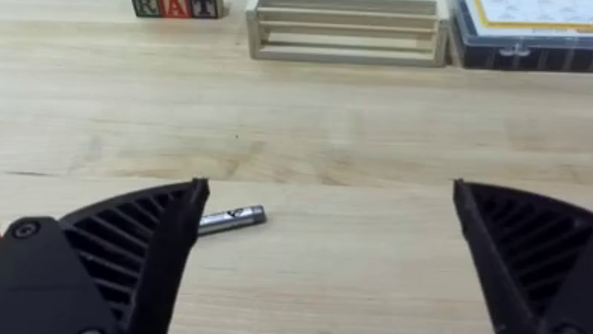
What depth would a depth sensor at the camera report for the spot at pixel (223, 306)?
about 0.33 m
Camera-to-spot at pixel (521, 20) range?
about 0.50 m
What's the range from the camera to the spot at pixel (428, 192)?
about 0.39 m
How much extra depth does the spot at pixel (274, 97) have over the spot at pixel (422, 213)?
about 0.10 m
Estimate the camera's range to the spot at pixel (212, 206).
about 0.39 m
From the camera, how far is the spot at pixel (55, 296)?
about 0.12 m
What distance separates the spot at pixel (274, 97) from the spot at pixel (55, 296)?
about 0.37 m
